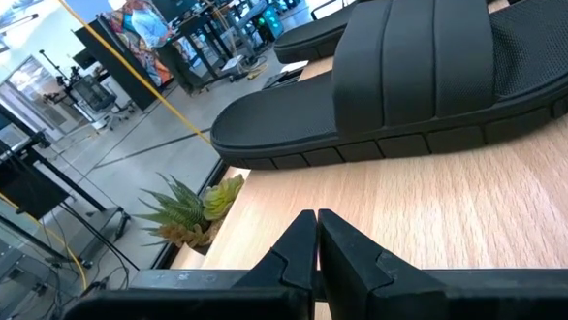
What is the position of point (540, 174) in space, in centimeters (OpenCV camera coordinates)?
(10.6, 0.6, 12.8)

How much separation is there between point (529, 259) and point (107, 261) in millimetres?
2662

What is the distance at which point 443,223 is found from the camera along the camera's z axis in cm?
13.4

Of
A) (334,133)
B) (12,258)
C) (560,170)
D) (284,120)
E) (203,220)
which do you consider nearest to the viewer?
(560,170)

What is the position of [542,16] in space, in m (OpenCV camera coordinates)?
(0.138, -0.076, 0.167)

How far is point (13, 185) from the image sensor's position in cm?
186.9

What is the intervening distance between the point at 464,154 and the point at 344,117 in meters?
0.061

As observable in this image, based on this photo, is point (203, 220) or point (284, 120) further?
point (203, 220)

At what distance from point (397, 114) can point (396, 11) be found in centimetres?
6.4

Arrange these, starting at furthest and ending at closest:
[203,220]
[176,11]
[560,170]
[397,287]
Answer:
[176,11] → [203,220] → [560,170] → [397,287]

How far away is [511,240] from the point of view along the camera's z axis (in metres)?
0.116

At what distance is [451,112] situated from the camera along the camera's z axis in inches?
5.59

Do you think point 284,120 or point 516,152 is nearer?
point 516,152

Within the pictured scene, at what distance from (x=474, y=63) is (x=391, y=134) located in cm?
4.7

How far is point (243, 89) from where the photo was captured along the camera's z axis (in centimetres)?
372.9

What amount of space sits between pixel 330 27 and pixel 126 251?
2.379m

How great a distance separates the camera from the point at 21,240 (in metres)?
2.023

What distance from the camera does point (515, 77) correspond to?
0.142m

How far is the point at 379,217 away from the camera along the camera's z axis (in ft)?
0.497

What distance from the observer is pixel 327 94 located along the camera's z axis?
212 mm

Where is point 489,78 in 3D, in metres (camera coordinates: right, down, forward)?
(0.088, -0.035, 0.134)

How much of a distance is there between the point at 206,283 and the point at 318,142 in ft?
0.313

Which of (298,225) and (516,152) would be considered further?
(516,152)
